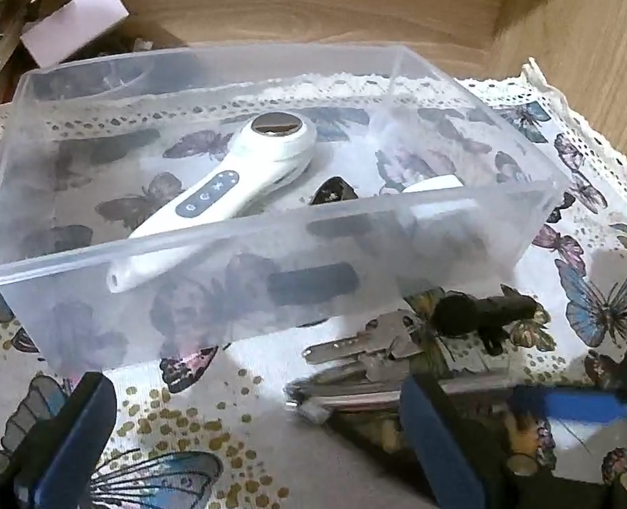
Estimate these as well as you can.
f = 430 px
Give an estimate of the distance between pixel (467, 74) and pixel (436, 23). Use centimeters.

My estimate is 9.4 cm.

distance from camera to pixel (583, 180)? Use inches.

Close to 14.1 in.

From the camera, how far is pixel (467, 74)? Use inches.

19.3 in.

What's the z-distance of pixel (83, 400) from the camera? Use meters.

0.088 m.

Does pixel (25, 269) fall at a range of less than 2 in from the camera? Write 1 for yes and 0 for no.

0

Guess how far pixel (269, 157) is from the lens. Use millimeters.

The camera is 223 mm from pixel (269, 157).

